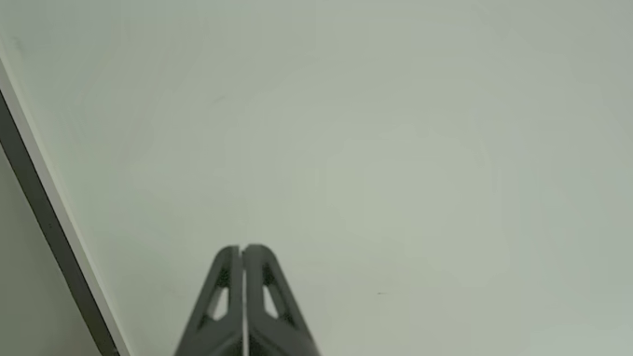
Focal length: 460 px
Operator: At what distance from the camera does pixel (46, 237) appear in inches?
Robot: 30.2 in
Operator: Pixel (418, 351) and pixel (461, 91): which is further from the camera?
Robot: pixel (418, 351)
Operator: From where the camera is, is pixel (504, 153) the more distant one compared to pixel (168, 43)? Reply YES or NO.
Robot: YES
